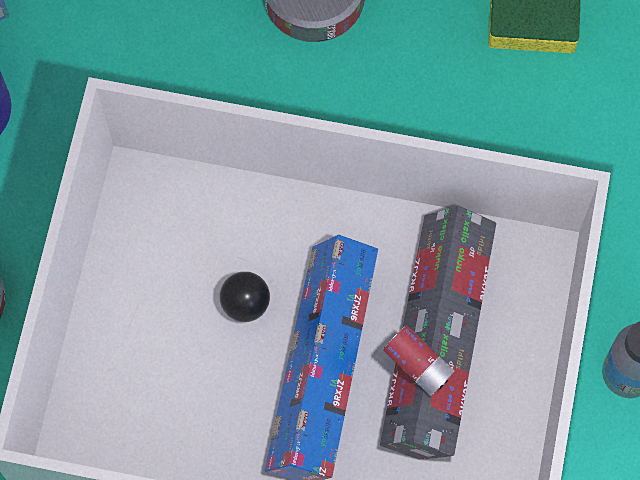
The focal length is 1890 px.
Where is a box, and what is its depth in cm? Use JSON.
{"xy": [322, 360], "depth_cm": 142.8}
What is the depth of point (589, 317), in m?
1.496
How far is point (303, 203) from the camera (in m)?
1.526
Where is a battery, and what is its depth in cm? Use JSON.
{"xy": [418, 360], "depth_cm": 139.6}
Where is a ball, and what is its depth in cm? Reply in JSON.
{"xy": [244, 296], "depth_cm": 146.0}
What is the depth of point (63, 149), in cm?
154.6
